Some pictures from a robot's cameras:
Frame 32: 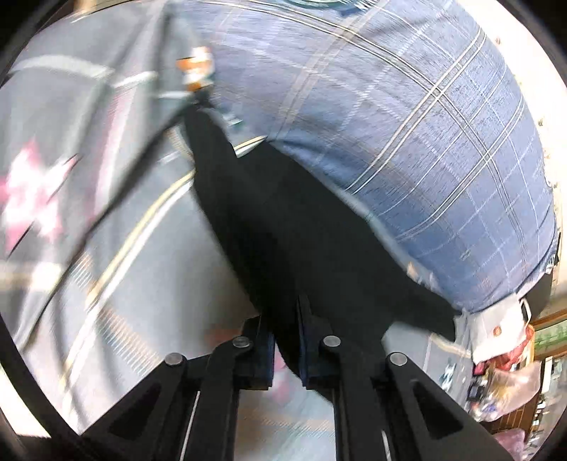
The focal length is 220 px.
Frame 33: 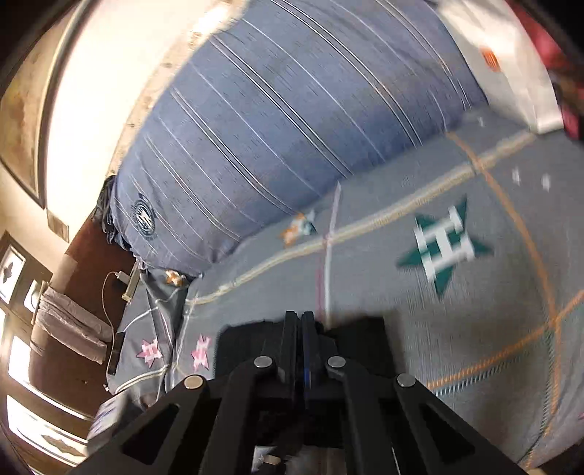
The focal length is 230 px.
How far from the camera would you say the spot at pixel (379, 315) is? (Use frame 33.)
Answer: Roughly 211 mm
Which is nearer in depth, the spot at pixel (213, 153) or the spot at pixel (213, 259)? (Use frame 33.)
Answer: The spot at pixel (213, 153)
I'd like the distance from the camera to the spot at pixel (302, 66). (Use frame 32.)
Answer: Roughly 236 mm
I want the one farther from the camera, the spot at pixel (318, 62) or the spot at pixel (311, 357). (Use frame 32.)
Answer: The spot at pixel (318, 62)
